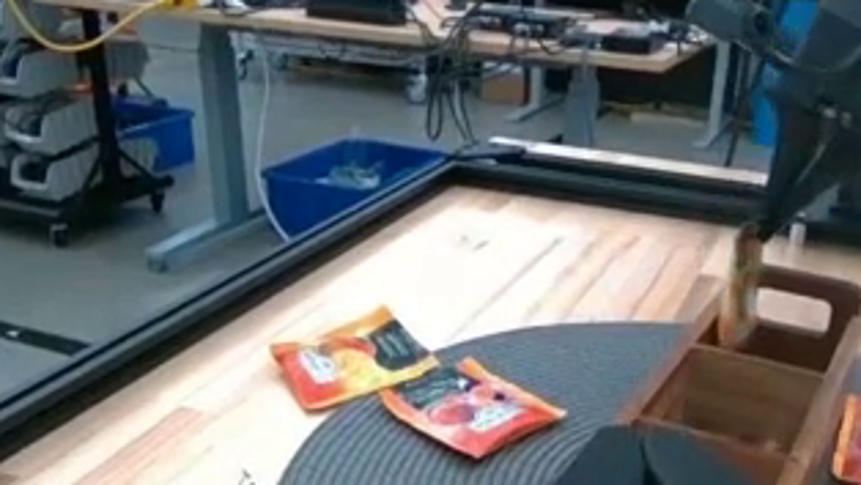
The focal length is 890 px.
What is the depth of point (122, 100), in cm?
306.7
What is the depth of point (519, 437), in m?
0.428
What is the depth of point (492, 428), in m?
0.431
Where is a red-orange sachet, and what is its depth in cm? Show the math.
Position in the image: (368, 354)
Opposite edges: (290, 380), (412, 337)
Span in pixels = sqrt((412 - 290)^2 + (380 - 337)^2) = 129 px
True span ≈ 7.3 cm
Distance = focal length * true span / span in pixels = 890 * 7.3 / 129 = 50.4 cm
